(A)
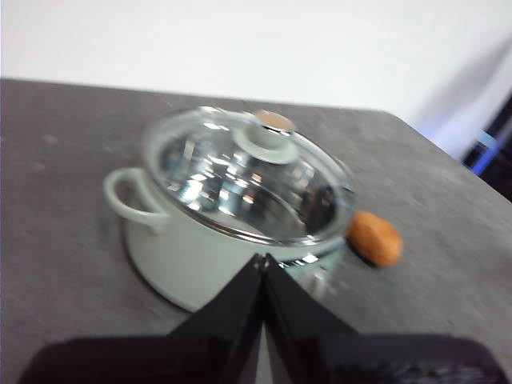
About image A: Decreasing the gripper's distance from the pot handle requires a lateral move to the left.
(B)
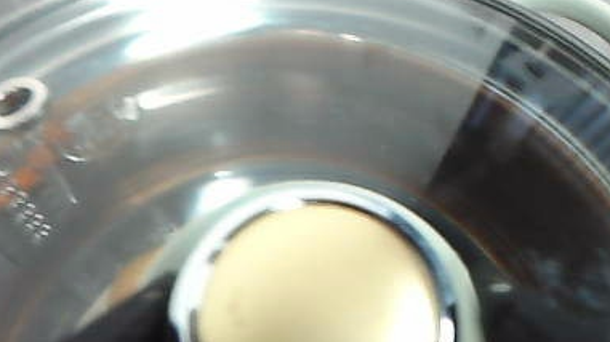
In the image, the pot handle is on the right.
